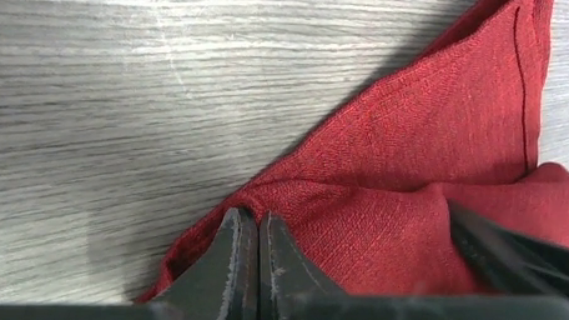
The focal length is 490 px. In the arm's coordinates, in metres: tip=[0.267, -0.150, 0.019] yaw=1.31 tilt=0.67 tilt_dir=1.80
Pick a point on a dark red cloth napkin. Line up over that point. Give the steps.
Dark red cloth napkin: at (447, 129)
Going straight down, the gripper lands at: (238, 204)
Error right in the image ≈ 0.101 m
Error up in the image ≈ -0.004 m
Image right, in the arm's axes = (cos(yaw), sin(yaw)) = (cos(1.31), sin(1.31)) = (0.258, 0.966)
Image up, in the arm's axes = (-sin(yaw), cos(yaw)) = (-0.966, 0.258)
Move = error right × image right + error up × image up = 0.101 × (0.258, 0.966) + (-0.004) × (-0.966, 0.258) = (0.030, 0.097) m
Goal = tip + move = (0.267, -0.150) + (0.030, 0.097) = (0.297, -0.053) m
Length of the move = √(0.030² + 0.097²) = 0.102 m
Lined up to begin with (within 0.02 m)? 0.102 ≥ 0.02, so no
